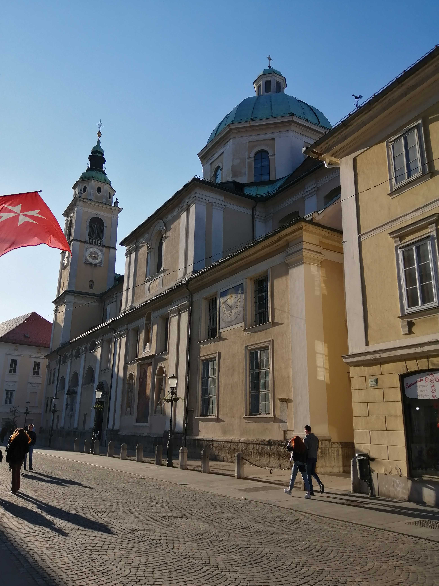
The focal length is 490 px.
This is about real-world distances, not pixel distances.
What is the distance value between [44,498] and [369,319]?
8.73 meters

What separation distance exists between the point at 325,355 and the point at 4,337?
158 ft

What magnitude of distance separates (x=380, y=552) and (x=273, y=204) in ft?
76.5

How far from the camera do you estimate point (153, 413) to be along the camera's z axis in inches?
1028

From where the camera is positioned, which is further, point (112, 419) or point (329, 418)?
point (112, 419)

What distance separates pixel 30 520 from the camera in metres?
8.02

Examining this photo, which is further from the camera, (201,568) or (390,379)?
(390,379)

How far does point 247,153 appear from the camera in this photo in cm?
3144

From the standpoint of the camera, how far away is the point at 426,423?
1051cm

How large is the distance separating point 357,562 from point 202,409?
16.4 metres

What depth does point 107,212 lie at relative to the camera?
52344 millimetres

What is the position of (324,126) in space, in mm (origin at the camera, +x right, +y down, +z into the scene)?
(6979, -11091, 32375)

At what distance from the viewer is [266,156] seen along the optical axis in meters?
31.3

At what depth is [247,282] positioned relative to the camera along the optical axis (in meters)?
20.4

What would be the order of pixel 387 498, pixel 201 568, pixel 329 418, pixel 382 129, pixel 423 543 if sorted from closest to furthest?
pixel 201 568 < pixel 423 543 < pixel 387 498 < pixel 382 129 < pixel 329 418

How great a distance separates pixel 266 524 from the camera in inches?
322

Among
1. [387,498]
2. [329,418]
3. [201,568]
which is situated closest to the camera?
[201,568]

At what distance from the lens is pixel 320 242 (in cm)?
1811

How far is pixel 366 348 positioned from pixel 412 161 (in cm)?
481

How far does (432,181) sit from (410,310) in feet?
10.2

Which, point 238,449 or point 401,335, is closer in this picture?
point 401,335

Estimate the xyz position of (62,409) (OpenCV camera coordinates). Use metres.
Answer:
(-13.69, 10.17, 42.28)

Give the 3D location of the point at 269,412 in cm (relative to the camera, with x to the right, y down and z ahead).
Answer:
(183, 436, 1780)
